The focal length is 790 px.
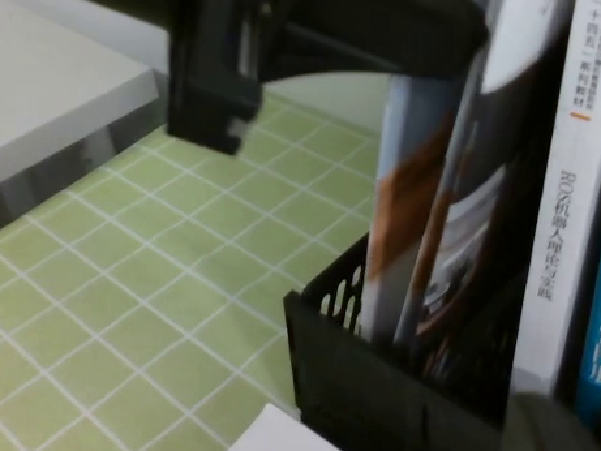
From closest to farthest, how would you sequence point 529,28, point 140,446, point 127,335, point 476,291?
point 529,28, point 476,291, point 140,446, point 127,335

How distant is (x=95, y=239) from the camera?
1.925 feet

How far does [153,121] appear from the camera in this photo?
33.52 inches

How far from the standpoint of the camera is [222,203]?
1.987ft

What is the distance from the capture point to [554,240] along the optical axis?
11.77 inches

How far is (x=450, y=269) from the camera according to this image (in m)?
0.32

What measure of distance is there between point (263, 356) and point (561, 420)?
0.39m

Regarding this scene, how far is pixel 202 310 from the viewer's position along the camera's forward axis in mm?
519

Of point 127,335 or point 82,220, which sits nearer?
point 127,335

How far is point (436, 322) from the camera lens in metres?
0.34

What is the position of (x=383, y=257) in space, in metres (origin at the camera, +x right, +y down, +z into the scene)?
(0.034, 0.013, 0.325)

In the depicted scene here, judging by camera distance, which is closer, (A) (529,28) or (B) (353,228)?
(A) (529,28)

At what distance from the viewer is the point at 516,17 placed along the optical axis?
248mm

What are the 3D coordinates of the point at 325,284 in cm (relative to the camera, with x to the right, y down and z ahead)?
(1.2, 2.9, 38.8)

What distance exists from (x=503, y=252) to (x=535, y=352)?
0.151 ft

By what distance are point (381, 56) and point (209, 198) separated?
38.5 centimetres

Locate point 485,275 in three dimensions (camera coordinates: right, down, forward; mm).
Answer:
(81, 22, 354)

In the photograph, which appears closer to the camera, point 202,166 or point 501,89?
point 501,89

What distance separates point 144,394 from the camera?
0.47 meters

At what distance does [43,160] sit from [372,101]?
1.103 feet

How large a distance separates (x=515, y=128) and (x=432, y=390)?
11.1 cm

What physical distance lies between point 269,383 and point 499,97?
0.26m

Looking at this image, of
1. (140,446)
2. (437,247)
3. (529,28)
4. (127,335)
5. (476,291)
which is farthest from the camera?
(127,335)
